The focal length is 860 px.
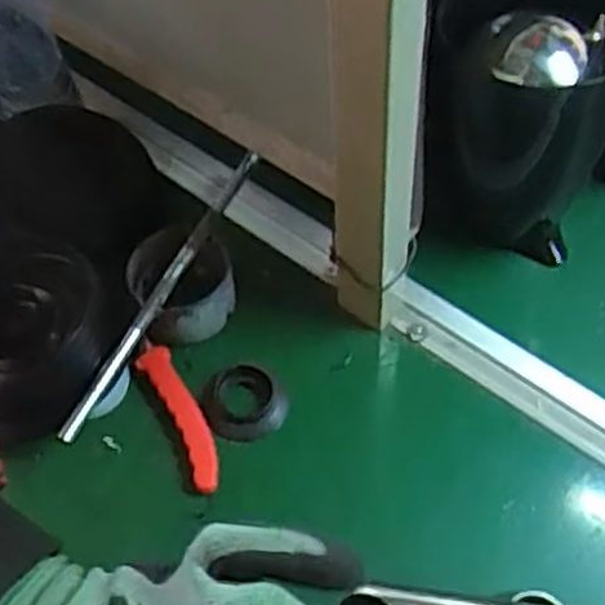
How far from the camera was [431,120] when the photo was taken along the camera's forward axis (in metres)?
0.613

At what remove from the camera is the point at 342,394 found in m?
0.614

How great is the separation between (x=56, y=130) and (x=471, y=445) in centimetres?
39.7

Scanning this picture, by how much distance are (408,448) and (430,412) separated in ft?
0.098

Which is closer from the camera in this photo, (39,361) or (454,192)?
(39,361)

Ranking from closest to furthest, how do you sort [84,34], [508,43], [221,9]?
1. [508,43]
2. [221,9]
3. [84,34]

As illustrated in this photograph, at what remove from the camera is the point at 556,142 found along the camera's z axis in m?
0.576

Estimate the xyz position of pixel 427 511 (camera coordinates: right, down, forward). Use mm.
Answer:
(86, 144, 589)

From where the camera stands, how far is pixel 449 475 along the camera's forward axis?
59.5cm

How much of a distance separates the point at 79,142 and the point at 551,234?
0.377 metres

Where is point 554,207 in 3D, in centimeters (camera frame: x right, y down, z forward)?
(18.8, -7.1, 63.4)

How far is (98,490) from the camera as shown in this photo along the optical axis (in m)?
0.591

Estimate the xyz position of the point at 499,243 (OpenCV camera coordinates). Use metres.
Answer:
(0.155, -0.047, 0.669)

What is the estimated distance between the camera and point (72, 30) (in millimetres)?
717

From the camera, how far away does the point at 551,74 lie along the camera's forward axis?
0.559 meters

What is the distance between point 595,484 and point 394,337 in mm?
171

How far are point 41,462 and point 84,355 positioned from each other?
0.254 ft

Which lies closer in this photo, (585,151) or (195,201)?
(585,151)

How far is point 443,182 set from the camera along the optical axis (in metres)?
0.646

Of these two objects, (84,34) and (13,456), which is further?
(84,34)

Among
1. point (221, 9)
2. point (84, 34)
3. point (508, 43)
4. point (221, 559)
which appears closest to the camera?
point (221, 559)

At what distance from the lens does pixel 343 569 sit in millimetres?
316

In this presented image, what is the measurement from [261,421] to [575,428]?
21.9 centimetres
